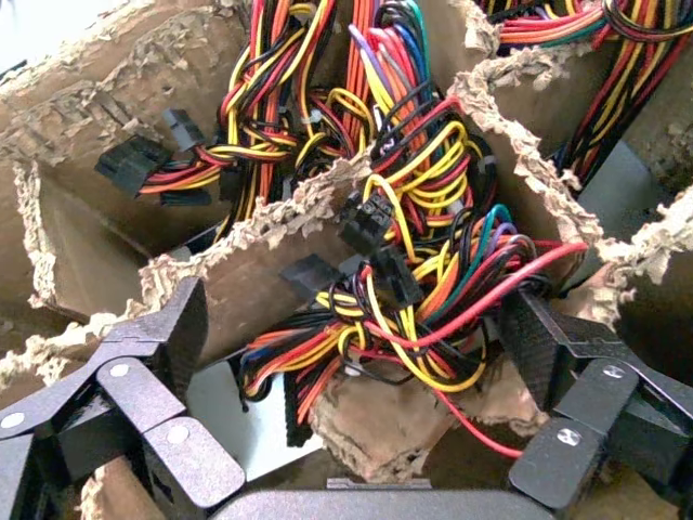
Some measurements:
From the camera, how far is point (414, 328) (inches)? 5.8in
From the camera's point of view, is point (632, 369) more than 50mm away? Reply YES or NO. YES
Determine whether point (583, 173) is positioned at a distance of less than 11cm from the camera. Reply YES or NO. NO
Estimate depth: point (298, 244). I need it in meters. 0.165m
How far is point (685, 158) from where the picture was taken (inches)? 8.5in
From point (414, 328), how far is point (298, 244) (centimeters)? 5.0cm
